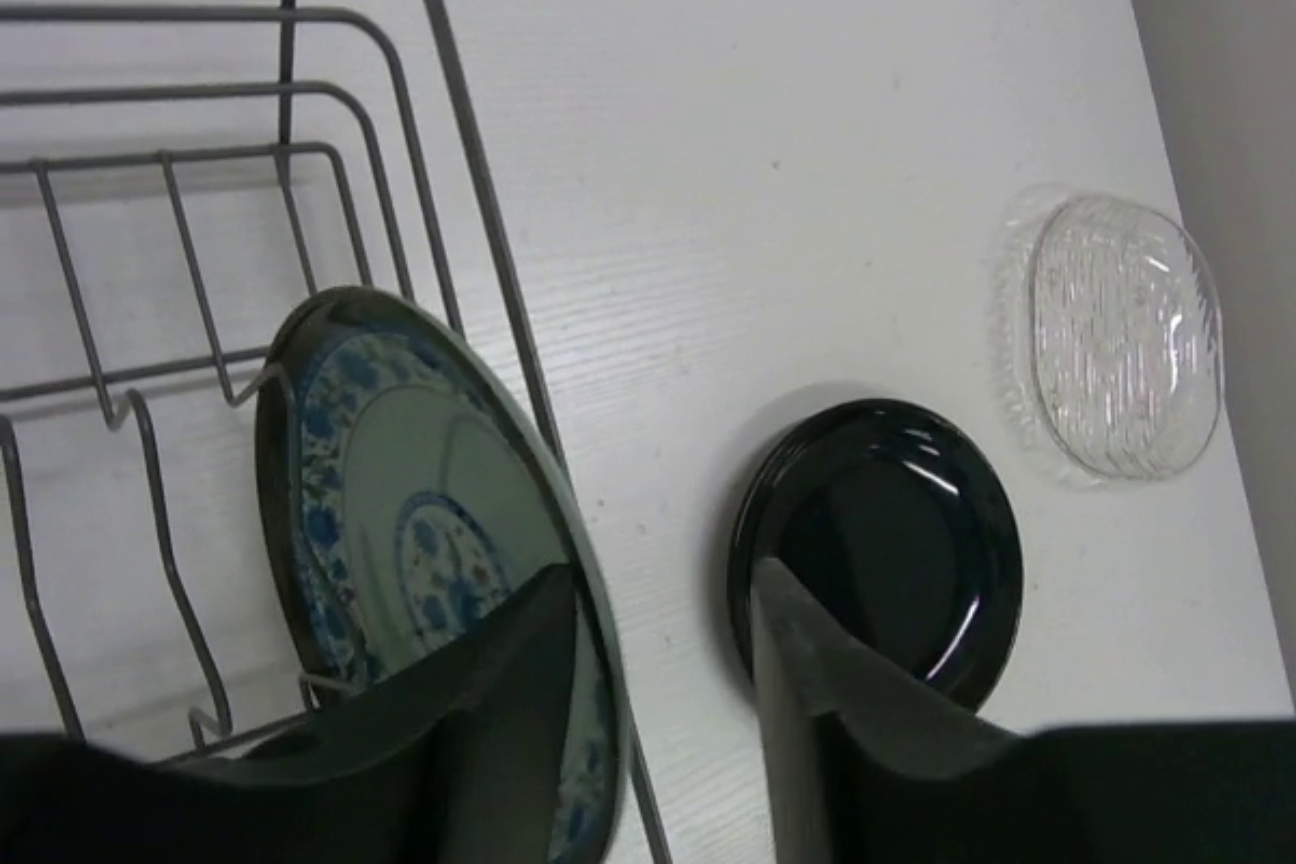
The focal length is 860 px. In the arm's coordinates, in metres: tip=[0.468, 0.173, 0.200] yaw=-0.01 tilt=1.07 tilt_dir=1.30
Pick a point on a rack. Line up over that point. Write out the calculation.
Rack: at (117, 393)
Going straight down, the gripper lands at: (483, 584)
Error right in the image ≈ -0.113 m
Error up in the image ≈ 0.059 m
Image right, in the arm's axes = (cos(yaw), sin(yaw)) = (cos(-0.01), sin(-0.01)) = (1.000, -0.010)
Image up, in the arm's axes = (-sin(yaw), cos(yaw)) = (0.010, 1.000)
Move = error right × image right + error up × image up = -0.113 × (1.000, -0.010) + 0.059 × (0.010, 1.000) = (-0.112, 0.060) m
New position = tip + move = (0.468, 0.173) + (-0.112, 0.060) = (0.356, 0.233) m
Distance to move = √((-0.112)² + 0.060²) = 0.127 m
Lined up before moving (within 0.02 m)? 0.127 ≥ 0.02, so no
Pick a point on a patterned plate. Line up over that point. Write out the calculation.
Patterned plate: at (410, 425)
Going straight down, the gripper lands at: (483, 584)
Error right in the image ≈ -0.037 m
Error up in the image ≈ 0.034 m
Image right, in the arm's axes = (cos(yaw), sin(yaw)) = (cos(-0.01), sin(-0.01)) = (1.000, -0.010)
Image up, in the arm's axes = (-sin(yaw), cos(yaw)) = (0.010, 1.000)
Move = error right × image right + error up × image up = -0.037 × (1.000, -0.010) + 0.034 × (0.010, 1.000) = (-0.037, 0.034) m
New position = tip + move = (0.468, 0.173) + (-0.037, 0.034) = (0.431, 0.207) m
Distance to move = √((-0.037)² + 0.034²) = 0.050 m
Lined up before moving (within 0.02 m)? 0.050 ≥ 0.02, so no
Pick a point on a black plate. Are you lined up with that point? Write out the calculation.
Black plate: at (878, 505)
Going straight down, the gripper lands at: (483, 584)
Error right in the image ≈ 0.164 m
Error up in the image ≈ 0.032 m
Image right, in the arm's axes = (cos(yaw), sin(yaw)) = (cos(-0.01), sin(-0.01)) = (1.000, -0.010)
Image up, in the arm's axes = (-sin(yaw), cos(yaw)) = (0.010, 1.000)
Move = error right × image right + error up × image up = 0.164 × (1.000, -0.010) + 0.032 × (0.010, 1.000) = (0.164, 0.030) m
New position = tip + move = (0.468, 0.173) + (0.164, 0.030) = (0.632, 0.203) m
Distance to move = √(0.164² + 0.030²) = 0.167 m
Lined up (within 0.02 m)? 0.167 ≥ 0.02, so no
